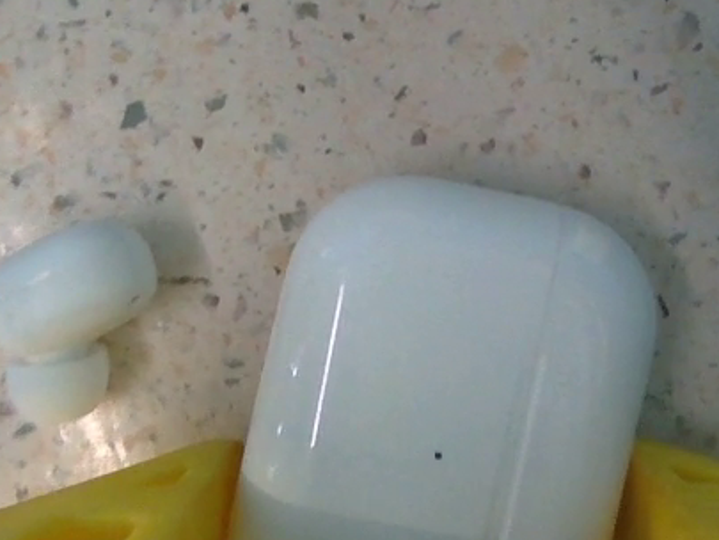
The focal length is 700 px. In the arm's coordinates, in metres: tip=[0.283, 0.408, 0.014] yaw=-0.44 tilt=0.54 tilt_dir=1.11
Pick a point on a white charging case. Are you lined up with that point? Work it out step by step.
White charging case: pixel (462, 349)
Spot straight below the gripper: (426, 476)
Error right in the image: about 0.004 m
Error up in the image: about 0.018 m
Image right, in the arm's axes = (cos(yaw), sin(yaw)) = (cos(-0.44), sin(-0.44)) = (0.905, -0.426)
Image up, in the arm's axes = (-sin(yaw), cos(yaw)) = (0.426, 0.905)
Move = error right * image right + error up * image up = 0.004 * (0.905, -0.426) + 0.018 * (0.426, 0.905) = (0.011, 0.015) m
Target = tip + move = (0.283, 0.408) + (0.011, 0.015) = (0.294, 0.423) m
Length of the move = sqrt(0.011^2 + 0.015^2) = 0.019 m
Lined up (within 0.02 m)? 0.019 < 0.02, so yes
